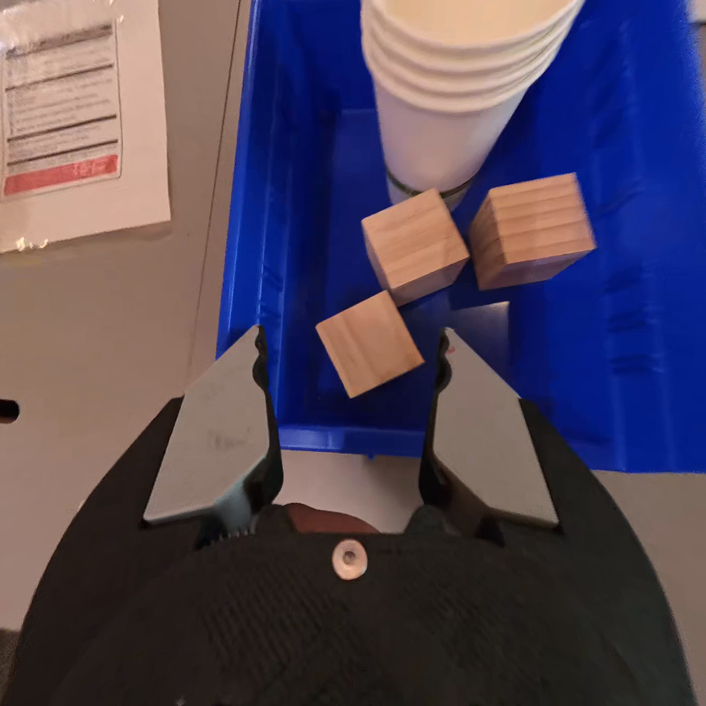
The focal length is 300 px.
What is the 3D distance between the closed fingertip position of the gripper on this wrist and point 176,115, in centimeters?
29.7

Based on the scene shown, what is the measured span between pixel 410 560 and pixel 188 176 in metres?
0.336

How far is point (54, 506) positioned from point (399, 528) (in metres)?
0.277

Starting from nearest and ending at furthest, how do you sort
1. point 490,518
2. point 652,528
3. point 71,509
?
point 490,518, point 652,528, point 71,509

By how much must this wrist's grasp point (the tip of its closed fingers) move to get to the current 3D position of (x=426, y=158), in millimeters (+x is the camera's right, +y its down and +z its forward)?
(42, -95, 14)

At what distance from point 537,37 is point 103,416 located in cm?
35.4

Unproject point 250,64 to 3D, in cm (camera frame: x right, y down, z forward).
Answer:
(-5.4, -15.2, 15.6)

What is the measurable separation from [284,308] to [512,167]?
0.717 ft

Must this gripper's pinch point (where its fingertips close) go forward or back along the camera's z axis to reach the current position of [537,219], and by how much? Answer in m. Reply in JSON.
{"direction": "forward", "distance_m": 0.028}

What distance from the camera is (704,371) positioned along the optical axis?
0.125 m

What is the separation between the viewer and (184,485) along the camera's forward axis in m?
0.065

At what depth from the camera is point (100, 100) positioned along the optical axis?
0.290m

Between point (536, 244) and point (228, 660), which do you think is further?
point (536, 244)

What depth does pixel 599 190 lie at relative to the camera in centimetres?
17.9

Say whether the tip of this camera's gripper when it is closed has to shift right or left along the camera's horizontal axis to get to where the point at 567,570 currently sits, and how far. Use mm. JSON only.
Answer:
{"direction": "right", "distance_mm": 38}

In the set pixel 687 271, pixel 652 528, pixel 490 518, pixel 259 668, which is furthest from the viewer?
pixel 652 528

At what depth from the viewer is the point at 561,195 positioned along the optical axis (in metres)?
0.181

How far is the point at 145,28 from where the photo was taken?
11.66 inches

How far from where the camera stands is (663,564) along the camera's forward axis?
194 mm

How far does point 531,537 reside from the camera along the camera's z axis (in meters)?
0.057

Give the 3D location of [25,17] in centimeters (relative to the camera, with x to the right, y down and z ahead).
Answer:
(-34.6, -35.5, 31.3)

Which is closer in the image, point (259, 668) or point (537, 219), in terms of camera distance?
point (259, 668)

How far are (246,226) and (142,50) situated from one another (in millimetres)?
314

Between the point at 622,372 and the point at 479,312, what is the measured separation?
0.303ft

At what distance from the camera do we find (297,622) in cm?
4.3

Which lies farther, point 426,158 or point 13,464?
point 13,464

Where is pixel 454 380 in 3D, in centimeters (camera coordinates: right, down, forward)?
(3.3, 0.9, 9.6)
